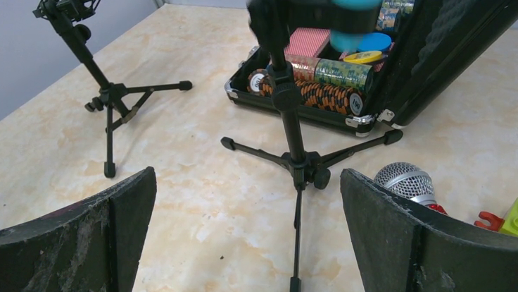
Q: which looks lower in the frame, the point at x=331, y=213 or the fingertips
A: the point at x=331, y=213
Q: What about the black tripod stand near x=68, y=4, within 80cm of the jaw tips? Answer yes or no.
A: yes
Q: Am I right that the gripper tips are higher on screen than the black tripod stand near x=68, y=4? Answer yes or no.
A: no
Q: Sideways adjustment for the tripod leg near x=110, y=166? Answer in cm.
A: left: 19.3cm
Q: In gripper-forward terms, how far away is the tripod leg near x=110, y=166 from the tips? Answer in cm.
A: 15.1cm
